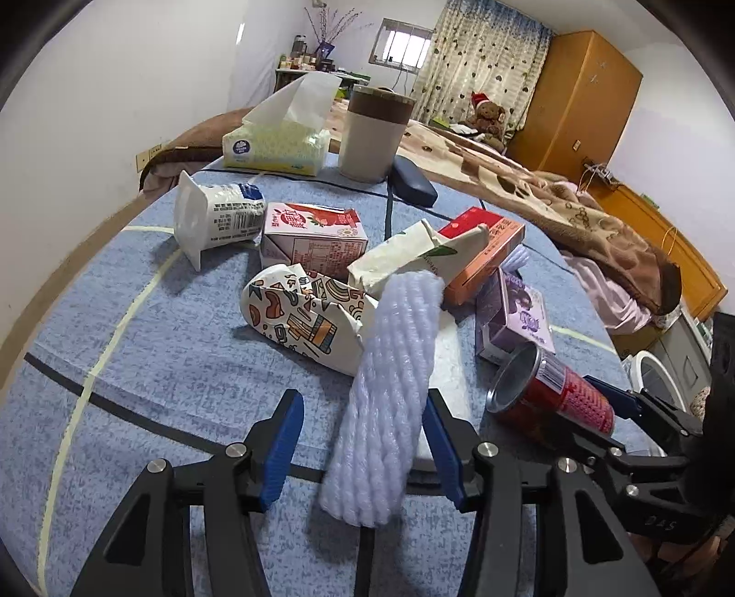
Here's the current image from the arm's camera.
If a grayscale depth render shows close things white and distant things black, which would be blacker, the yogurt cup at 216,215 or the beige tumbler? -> the beige tumbler
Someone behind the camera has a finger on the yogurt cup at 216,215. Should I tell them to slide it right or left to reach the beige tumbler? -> right
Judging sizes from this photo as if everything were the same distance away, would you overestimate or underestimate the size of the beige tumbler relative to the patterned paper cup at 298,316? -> underestimate
